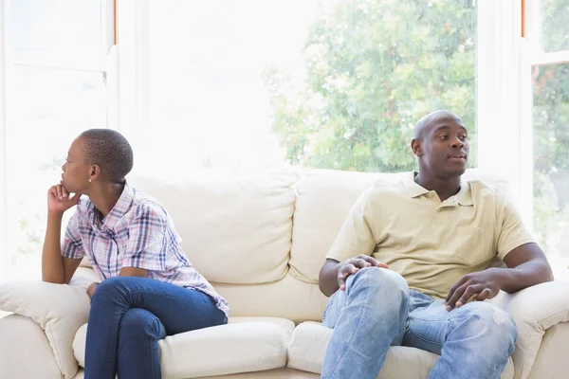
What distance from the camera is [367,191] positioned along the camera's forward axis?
2217 millimetres

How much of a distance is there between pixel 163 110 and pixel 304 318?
4.43 ft

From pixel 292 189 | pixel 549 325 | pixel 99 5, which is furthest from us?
pixel 99 5

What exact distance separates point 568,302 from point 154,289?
1.11 m

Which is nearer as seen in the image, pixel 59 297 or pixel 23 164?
pixel 59 297

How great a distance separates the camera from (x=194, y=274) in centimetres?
213

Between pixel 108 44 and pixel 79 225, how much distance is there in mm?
1221

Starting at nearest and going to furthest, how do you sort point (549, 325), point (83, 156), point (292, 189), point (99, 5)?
point (549, 325) → point (83, 156) → point (292, 189) → point (99, 5)

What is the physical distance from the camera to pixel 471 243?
6.81 feet

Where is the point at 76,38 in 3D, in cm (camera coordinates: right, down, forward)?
(-93, -67, 295)

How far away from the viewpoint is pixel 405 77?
3.02 meters

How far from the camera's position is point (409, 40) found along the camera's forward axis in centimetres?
301

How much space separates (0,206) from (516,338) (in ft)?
6.57

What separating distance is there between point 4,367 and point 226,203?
3.10 ft

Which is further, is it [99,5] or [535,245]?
[99,5]

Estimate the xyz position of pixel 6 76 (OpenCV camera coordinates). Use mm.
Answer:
(-1119, -456, 2664)

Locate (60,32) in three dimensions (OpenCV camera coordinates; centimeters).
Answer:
(-98, -69, 289)

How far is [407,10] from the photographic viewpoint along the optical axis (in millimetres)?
3012

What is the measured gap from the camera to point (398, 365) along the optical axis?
1.71 metres

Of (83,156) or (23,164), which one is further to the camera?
(23,164)

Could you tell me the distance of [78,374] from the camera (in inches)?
74.2

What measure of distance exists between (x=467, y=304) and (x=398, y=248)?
413 millimetres

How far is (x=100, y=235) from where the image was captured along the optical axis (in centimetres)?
206
